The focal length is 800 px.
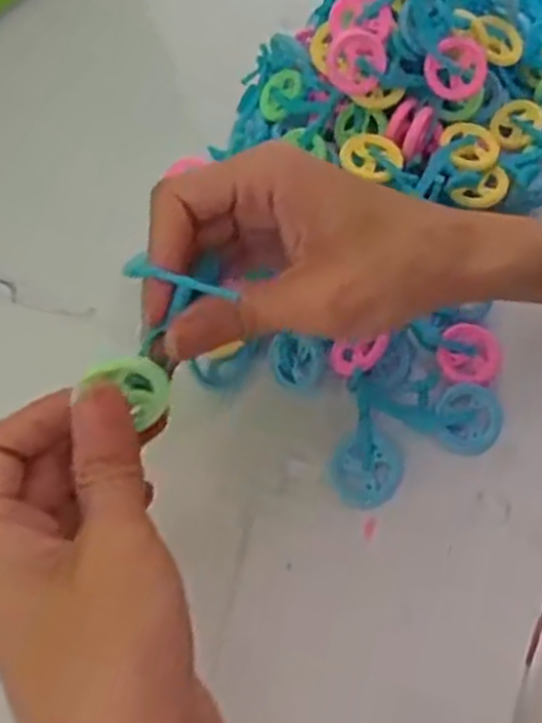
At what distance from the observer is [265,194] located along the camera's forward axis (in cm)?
26.9

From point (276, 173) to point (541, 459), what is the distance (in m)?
0.174

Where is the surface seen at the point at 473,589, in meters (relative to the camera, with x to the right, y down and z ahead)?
(0.083, 0.090, 0.334)

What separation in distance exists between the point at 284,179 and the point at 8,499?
0.428 ft

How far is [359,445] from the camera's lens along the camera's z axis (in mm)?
354

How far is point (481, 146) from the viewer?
14.80 inches

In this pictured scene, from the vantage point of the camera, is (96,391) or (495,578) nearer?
(96,391)

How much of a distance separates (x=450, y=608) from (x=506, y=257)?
0.144 m

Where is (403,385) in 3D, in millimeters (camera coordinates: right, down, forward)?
(60, 10, 357)

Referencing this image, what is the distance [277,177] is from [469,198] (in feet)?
0.459

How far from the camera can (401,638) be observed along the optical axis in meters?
0.331

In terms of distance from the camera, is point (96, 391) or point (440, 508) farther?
point (440, 508)

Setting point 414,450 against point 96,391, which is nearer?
point 96,391

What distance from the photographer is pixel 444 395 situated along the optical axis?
1.167 feet

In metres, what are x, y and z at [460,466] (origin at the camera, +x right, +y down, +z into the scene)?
(0.083, 0.044, 0.349)

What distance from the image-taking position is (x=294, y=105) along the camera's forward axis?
0.403m

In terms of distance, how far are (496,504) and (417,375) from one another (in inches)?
2.49

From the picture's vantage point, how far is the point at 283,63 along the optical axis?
41.8cm

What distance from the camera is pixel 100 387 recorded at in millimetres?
263

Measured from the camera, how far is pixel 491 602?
331 mm

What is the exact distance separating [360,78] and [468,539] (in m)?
0.210
